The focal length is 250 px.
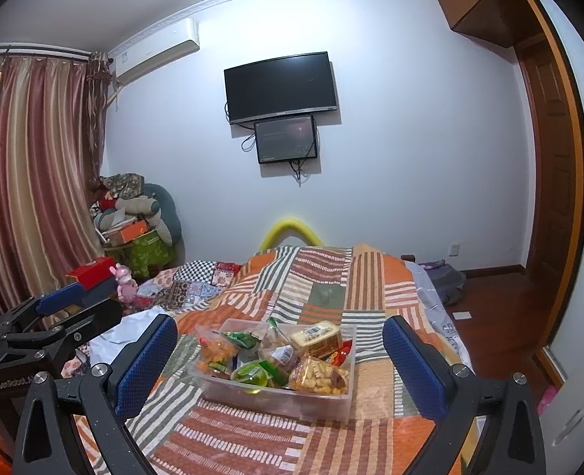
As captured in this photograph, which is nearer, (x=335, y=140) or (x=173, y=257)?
(x=335, y=140)

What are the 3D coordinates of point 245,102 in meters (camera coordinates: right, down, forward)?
(-0.300, -0.914, 1.460)

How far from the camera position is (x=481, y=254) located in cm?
159.4

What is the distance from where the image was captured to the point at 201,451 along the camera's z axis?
230 mm

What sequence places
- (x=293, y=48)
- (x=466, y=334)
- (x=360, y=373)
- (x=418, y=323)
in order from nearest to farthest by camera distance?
(x=360, y=373) < (x=418, y=323) < (x=466, y=334) < (x=293, y=48)

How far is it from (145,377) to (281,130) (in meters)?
1.59

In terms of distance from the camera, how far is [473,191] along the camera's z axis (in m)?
1.46

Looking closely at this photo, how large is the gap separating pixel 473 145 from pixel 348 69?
1.05m

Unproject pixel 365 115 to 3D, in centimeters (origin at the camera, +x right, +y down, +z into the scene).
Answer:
(49.2, -81.1, 144.3)

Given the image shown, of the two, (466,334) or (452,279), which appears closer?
(466,334)

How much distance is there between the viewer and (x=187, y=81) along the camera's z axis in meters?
1.51

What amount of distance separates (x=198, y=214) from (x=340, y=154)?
3.764 ft

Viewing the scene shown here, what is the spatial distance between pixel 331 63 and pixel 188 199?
1.47 metres

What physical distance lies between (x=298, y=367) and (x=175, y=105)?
2.00 m

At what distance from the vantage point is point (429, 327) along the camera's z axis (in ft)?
1.71

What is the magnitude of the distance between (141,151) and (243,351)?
2.04 m

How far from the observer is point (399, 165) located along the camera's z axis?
1509 millimetres

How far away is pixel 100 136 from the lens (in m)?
1.60

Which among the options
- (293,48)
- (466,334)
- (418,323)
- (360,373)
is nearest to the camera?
(360,373)

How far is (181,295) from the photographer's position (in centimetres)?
109.2

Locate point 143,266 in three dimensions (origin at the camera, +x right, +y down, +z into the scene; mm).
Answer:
(-1032, 194, 1486)

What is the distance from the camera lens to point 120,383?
0.186 ft

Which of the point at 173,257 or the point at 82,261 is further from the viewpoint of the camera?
the point at 173,257
